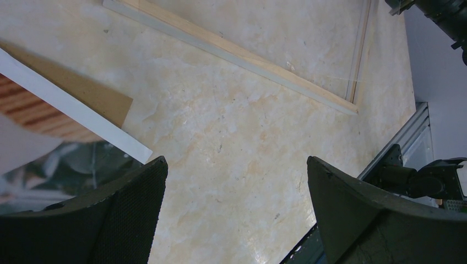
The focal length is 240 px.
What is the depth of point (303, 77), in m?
0.386
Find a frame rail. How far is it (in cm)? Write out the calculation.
Position in the image: (237, 55)
Edges: (229, 61), (236, 44)
Span in the image = √((236 - 229)² + (61 - 44)²) = 18 px
True span ≈ 2.5 cm
Depth = focal length × true span / span in the image = 240 × 2.5 / 18 = 33.3 cm
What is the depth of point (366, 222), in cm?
8.2
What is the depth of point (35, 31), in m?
0.197
